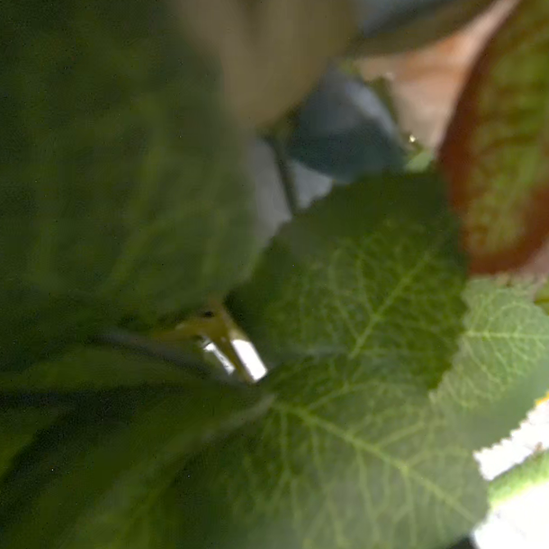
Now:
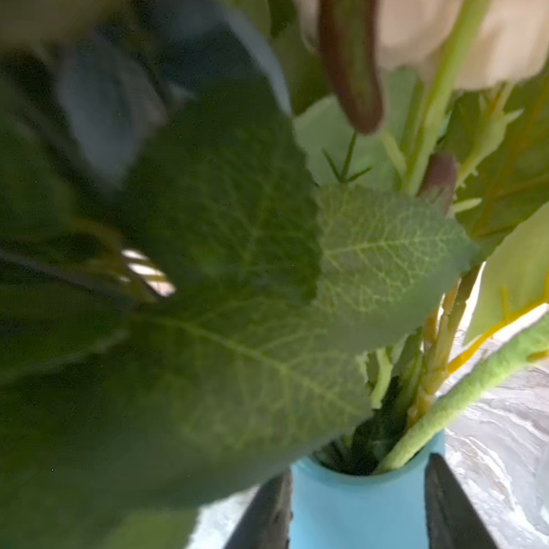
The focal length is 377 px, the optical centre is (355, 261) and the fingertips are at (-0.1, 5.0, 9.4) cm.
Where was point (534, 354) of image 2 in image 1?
out of view
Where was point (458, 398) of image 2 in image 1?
[508, 489]
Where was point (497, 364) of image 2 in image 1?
out of view
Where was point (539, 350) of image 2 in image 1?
out of view
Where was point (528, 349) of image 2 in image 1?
out of view
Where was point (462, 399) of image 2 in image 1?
[512, 492]
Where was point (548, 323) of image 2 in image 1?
out of view
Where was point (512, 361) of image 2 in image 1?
out of view
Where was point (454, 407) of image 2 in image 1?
[506, 496]
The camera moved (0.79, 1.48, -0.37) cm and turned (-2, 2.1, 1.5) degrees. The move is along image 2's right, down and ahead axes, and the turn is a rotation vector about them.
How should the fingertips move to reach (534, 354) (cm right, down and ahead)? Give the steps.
In image 1: out of view, so can't triangulate
Depth by eye ≈ 9.0 cm
Right of the camera = (x − centre x) × depth / focal length = (534 − 355) × 9.0 / 377 = 4.3 cm
Down from the camera = (y − centre y) × depth / focal length = (354 − 261) × 9.0 / 377 = 2.2 cm
From the fingertips = (right, down, depth) − fingertips = (4.3, 2.2, 9.0) − (-0.1, 5.0, 9.4) = (4.4, -2.8, -0.4) cm
Between the fingers? no
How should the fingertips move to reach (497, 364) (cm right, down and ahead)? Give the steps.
In image 1: out of view, so can't triangulate
Depth by eye ≈ 9.6 cm
Right of the camera = (x − centre x) × depth / focal length = (497 − 355) × 9.6 / 377 = 3.6 cm
Down from the camera = (y − centre y) × depth / focal length = (364 − 261) × 9.6 / 377 = 2.6 cm
From the fingertips = (right, down, depth) − fingertips = (3.6, 2.6, 9.6) − (-0.1, 5.0, 9.4) = (3.7, -2.4, 0.2) cm
Between the fingers? no
